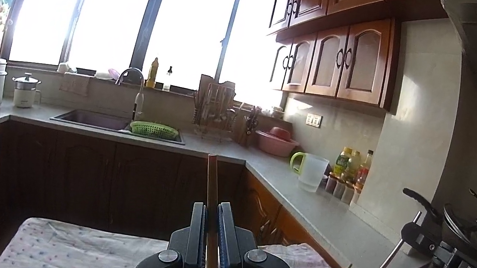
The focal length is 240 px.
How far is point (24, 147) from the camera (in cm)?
104.6
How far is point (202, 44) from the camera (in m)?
1.824
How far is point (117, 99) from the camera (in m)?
1.594
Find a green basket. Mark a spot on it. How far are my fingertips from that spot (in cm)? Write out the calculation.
Where the fingertips would meet: pixel (211, 211), depth ≈ 13.1 cm
Green basket: pixel (153, 130), depth ≈ 130.4 cm
Ahead = object depth - fingertip depth = 130.4 - 13.1 = 117.3 cm
Right of the fingertips ≈ -32.7 cm
Down from the fingertips ≈ -14.1 cm
Total distance = sqrt(ahead^2 + right^2 + down^2) = sqrt(117.3^2 + (-32.7)^2 + (-14.1)^2) = 122.6 cm
